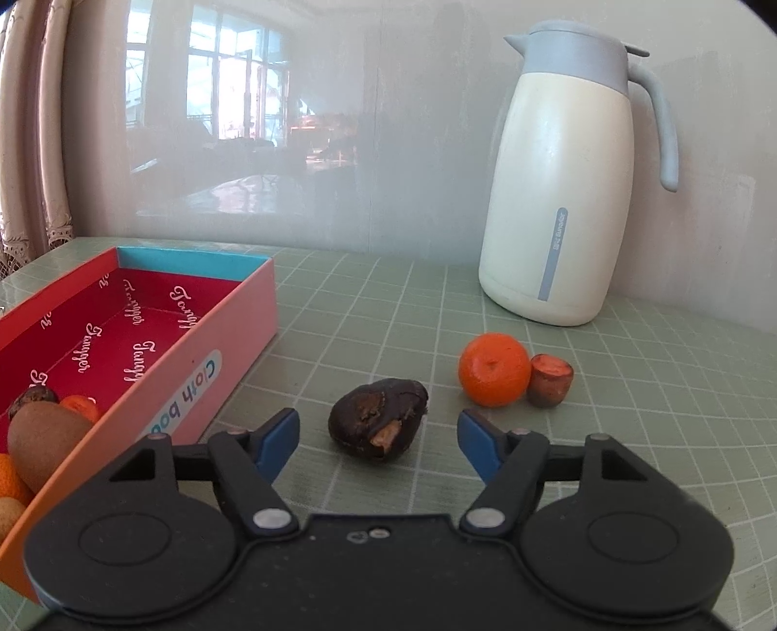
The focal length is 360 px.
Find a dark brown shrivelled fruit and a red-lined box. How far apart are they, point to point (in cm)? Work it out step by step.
Dark brown shrivelled fruit: pixel (378, 419), depth ≈ 15.2 cm
Red-lined box: pixel (214, 335), depth ≈ 16.5 cm
Gap in the image plane ≈ 8.8 cm
Depth gap = 16.5 - 15.2 = 1.3 cm
Total distance = sqrt(gap in the image plane^2 + depth gap^2) = sqrt(8.8^2 + 1.3^2) = 8.9 cm
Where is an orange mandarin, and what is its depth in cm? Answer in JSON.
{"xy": [494, 369], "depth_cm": 18.1}
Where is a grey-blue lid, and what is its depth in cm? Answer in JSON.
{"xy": [575, 55], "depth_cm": 18.2}
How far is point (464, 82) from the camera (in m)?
0.308
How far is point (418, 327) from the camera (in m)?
0.270
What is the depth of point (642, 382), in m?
0.218
